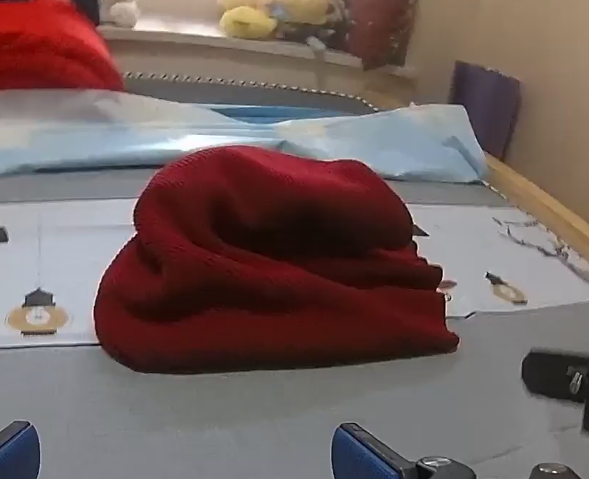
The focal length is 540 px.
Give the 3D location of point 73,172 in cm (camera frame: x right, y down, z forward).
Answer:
(-33.6, -10.9, 77.7)

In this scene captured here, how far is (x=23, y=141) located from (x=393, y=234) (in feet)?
2.026

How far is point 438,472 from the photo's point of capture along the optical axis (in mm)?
95

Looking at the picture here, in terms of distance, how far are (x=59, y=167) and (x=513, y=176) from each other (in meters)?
0.909

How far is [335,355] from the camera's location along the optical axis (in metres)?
0.490

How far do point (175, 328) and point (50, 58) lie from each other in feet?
2.102

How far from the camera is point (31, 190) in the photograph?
0.702 m

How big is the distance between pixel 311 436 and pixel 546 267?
59.5 centimetres

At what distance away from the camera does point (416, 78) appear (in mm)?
1697

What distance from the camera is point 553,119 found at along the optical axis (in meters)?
1.406

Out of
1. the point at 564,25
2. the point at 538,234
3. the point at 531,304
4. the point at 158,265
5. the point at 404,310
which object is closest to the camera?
the point at 158,265

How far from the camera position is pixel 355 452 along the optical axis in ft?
0.411

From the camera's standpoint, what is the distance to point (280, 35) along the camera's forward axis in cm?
158.2

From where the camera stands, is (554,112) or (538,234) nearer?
(538,234)

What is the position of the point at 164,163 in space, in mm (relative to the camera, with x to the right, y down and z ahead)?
(-210, -127, 857)

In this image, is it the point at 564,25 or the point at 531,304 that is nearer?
the point at 531,304

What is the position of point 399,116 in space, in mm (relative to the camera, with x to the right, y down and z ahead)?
(234, -270, 1148)

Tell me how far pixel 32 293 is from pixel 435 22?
154.7 cm

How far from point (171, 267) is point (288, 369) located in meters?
0.138

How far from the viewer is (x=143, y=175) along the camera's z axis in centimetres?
80.9

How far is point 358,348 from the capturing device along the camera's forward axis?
49.9 centimetres

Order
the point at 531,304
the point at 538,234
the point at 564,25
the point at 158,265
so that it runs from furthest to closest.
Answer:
the point at 564,25 → the point at 538,234 → the point at 531,304 → the point at 158,265
